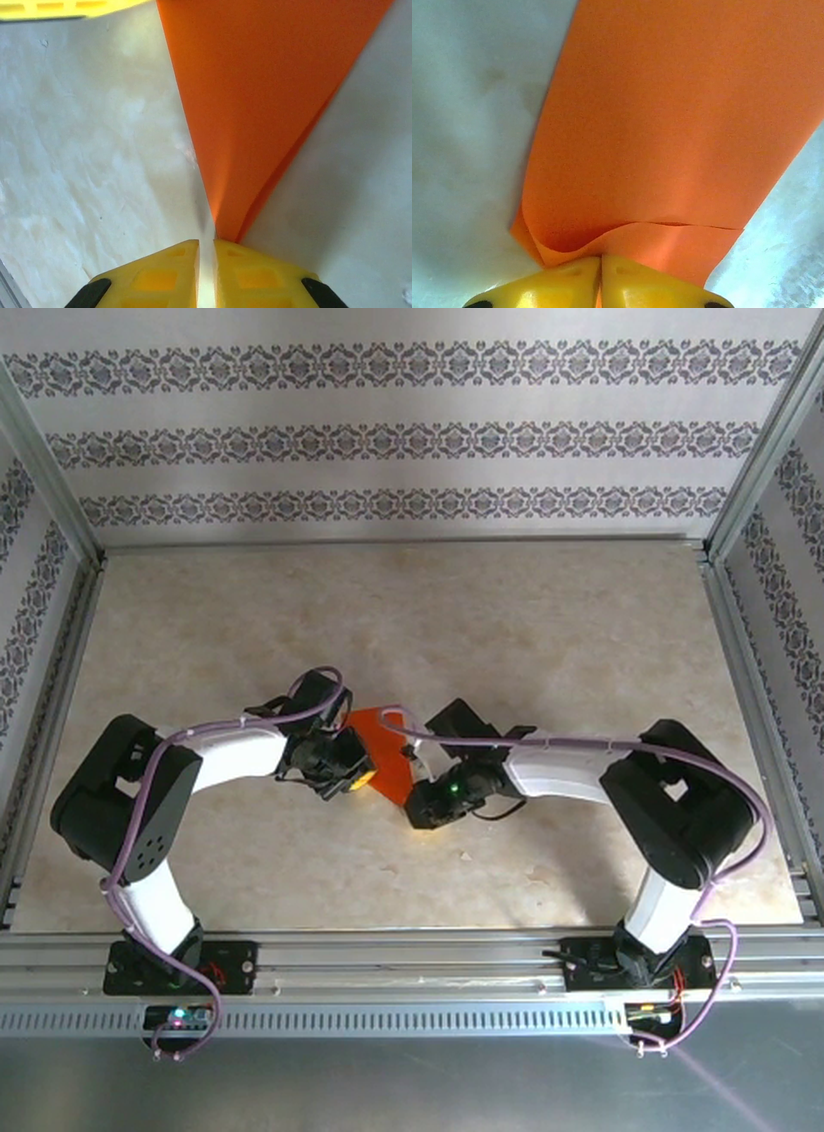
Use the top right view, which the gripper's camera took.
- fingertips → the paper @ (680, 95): 55 millimetres
